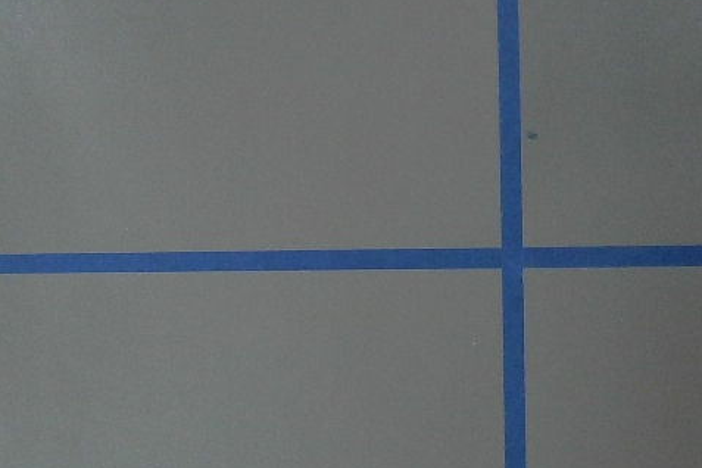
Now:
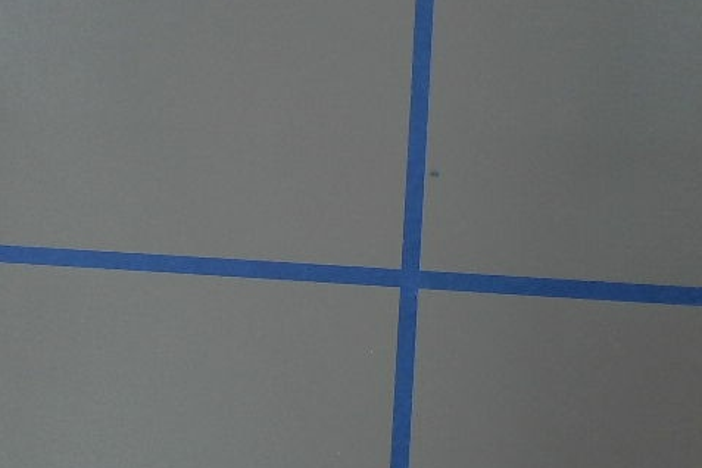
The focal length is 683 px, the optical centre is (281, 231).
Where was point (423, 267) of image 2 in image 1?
[526, 243]
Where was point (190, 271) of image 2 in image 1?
[260, 267]
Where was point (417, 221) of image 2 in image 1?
[516, 191]
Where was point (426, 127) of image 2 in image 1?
[518, 83]
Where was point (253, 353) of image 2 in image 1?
[339, 355]
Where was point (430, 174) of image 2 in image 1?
[527, 136]
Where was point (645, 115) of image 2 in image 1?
out of view
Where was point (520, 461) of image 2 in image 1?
[653, 454]
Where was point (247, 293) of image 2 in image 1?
[327, 288]
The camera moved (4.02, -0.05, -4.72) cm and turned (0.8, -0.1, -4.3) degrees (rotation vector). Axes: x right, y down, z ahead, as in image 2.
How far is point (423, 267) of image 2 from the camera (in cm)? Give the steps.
Same point in image 1: (526, 243)
Lens distortion: small
Corrected for the turn = (526, 243) rotated by (-0.8, 0.1, 4.3) degrees = (526, 271)
Disparity in x = 526 - 423 = 103 px
Pixels from centre = 526 - 281 = 245 px
Depth = (focal length * move right - pixels from centre * move ahead) / disparity = (683 * 4.02 - 245 * (-4.72)) / 103 = (2745.66 - (-1156.4)) / 103 = 3902.06 / 103 = 37.9 cm
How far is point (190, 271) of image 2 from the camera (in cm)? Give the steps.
Same point in image 1: (260, 267)
Lens distortion: small
Corrected for the turn = (260, 267) rotated by (-0.8, 0.1, 4.3) degrees = (258, 275)
Disparity in x = 258 - 190 = 68 px
Pixels from centre = 258 - 281 = -23 px
Depth = (focal length * move right - pixels from centre * move ahead) / disparity = (683 * 4.02 - (-23) * (-4.72)) / 68 = (2745.66 - 108.56) / 68 = 2637.1 / 68 = 38.8 cm
